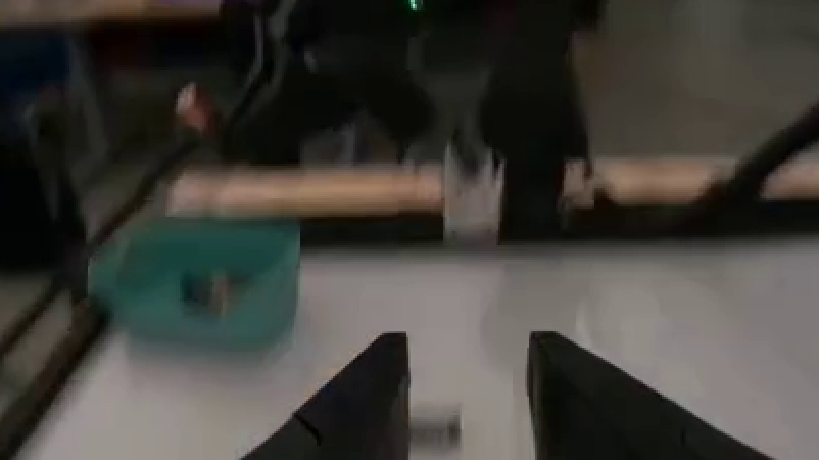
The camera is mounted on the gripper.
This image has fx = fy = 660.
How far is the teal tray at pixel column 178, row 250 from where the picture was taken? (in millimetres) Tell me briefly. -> The depth is 580 mm.
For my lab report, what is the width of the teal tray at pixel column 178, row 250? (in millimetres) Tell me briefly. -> That'd be about 162 mm.
